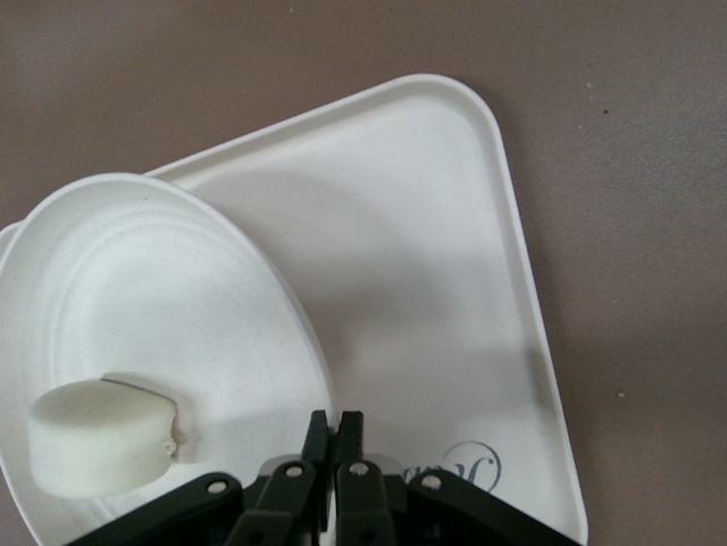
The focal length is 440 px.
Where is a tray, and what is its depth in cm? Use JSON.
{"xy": [454, 273], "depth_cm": 19.0}
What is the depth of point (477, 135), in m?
0.181
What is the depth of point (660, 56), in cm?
16.2
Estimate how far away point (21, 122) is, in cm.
26.4
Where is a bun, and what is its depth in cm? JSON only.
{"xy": [102, 440], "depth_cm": 16.6}
